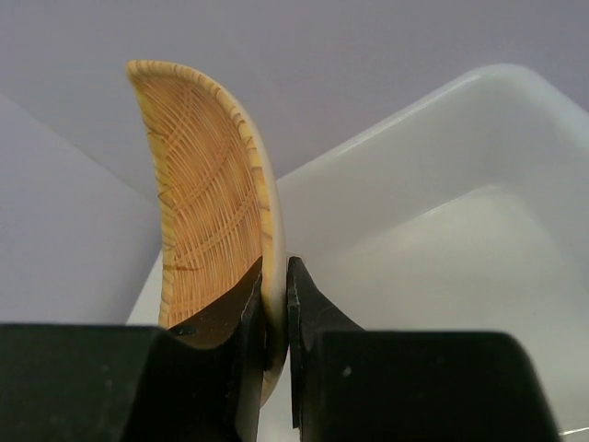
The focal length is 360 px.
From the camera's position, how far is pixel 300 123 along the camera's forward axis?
1.350ft

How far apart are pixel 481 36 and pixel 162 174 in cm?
26.3

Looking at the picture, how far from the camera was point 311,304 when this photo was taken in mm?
94

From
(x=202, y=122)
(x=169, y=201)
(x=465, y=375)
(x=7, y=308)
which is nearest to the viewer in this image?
(x=465, y=375)

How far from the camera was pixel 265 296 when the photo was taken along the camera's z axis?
0.114 m

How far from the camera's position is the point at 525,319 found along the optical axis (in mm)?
296

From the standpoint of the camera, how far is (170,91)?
8.34 inches

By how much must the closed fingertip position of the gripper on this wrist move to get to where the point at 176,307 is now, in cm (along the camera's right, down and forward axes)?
(-7.2, 3.7, 8.8)

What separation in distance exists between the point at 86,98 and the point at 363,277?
1.413 feet

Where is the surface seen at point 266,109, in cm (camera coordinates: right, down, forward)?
(-3.2, -13.2, 40.6)

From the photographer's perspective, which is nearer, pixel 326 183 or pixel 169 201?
pixel 169 201

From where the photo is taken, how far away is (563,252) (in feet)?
0.962

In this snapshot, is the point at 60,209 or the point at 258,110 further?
the point at 60,209

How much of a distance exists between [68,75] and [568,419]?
24.00 inches

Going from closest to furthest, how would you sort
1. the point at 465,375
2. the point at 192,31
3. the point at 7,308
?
the point at 465,375 → the point at 192,31 → the point at 7,308

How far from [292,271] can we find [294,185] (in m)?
0.249

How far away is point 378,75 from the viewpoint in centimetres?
33.0

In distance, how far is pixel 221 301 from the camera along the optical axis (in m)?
0.096

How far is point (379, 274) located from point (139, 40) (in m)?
0.353

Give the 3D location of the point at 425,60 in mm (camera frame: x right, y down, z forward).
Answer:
(112, -142, 305)

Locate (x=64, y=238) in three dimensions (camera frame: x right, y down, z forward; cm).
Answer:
(-36.9, 1.8, 57.3)

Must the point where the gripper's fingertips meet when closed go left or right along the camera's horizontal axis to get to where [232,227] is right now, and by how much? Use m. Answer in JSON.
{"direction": "left", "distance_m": 0.030}

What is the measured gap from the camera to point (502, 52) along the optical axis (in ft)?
0.925

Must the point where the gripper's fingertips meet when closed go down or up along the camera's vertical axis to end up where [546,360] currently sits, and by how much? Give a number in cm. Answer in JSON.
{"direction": "down", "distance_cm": 8.7}

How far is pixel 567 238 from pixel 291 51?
0.283 m

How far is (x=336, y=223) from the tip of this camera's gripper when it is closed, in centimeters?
25.9

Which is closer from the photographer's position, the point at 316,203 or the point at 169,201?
the point at 169,201
